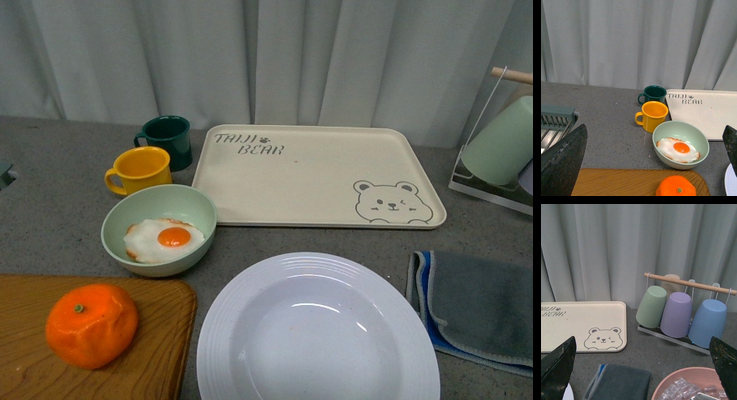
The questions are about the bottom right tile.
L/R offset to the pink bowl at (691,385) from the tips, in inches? 4.4 inches right or so.
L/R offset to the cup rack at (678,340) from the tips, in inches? 5.7 inches right or so.
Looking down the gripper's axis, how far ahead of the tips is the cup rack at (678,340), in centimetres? About 28.5 centimetres along the axis.
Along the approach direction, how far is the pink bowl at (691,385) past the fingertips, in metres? Around 0.105 metres to go.
